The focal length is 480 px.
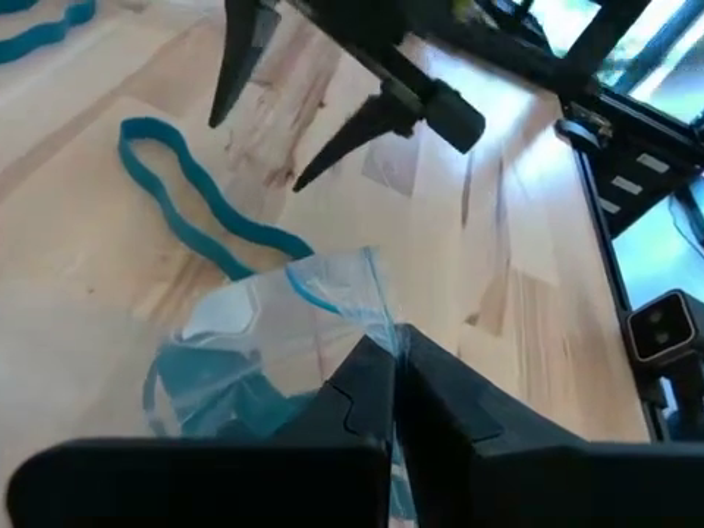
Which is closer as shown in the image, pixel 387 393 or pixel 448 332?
pixel 387 393

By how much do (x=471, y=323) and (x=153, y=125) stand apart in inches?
9.81

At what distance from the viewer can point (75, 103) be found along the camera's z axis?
0.301 metres

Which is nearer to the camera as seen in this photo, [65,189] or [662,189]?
[65,189]

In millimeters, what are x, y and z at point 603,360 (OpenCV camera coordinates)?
(179, 68, 341)

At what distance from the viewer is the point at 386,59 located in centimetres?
25.4

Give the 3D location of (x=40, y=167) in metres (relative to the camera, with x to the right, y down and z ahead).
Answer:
(-0.176, -0.054, 0.260)

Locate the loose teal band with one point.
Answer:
[194, 206]

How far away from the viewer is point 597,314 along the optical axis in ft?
1.220

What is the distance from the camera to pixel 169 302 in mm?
239

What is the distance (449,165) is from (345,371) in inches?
14.78

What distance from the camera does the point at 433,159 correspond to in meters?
0.426

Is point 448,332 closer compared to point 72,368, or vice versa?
point 72,368

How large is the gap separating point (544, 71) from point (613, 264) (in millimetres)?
332

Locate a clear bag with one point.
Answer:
(231, 373)

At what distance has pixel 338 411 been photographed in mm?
66

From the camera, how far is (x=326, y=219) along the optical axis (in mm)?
323

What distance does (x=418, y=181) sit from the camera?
395 mm

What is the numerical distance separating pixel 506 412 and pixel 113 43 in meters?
0.403
